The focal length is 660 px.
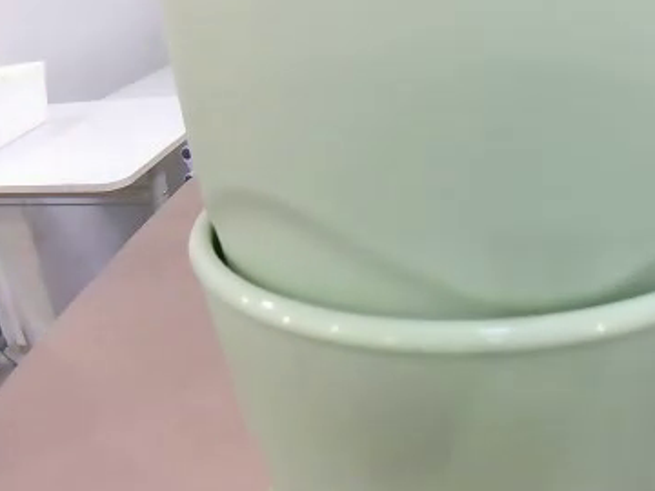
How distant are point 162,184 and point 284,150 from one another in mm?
1234

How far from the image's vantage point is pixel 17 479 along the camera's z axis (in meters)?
0.464

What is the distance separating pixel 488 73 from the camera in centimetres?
5.4

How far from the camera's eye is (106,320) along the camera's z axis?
67.4 centimetres

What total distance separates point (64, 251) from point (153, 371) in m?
1.711

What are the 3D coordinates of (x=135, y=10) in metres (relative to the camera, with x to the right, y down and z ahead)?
(-0.846, -0.994, 2.645)

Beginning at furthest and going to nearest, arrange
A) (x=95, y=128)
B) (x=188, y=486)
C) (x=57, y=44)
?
(x=57, y=44) → (x=95, y=128) → (x=188, y=486)

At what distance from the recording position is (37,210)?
1969 millimetres

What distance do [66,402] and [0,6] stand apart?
1.644 m

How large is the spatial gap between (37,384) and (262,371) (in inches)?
22.88

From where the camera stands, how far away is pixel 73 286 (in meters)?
2.188

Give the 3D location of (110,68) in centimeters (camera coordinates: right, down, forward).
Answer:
(-87.7, -69.1, 247.6)

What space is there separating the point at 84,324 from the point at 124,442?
0.667 ft

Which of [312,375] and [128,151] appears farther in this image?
[128,151]

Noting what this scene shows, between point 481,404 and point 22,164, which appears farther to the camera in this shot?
point 22,164

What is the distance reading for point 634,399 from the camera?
6.4cm

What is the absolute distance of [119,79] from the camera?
8.359 ft

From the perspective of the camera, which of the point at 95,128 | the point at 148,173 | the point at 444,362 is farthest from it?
the point at 95,128

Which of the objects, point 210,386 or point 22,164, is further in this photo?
point 22,164

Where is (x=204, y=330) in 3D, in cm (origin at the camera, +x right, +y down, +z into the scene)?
(-12.2, 8.3, 64.4)

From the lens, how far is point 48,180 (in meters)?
1.138

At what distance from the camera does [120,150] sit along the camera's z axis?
1280 mm

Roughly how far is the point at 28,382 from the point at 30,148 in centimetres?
90.6
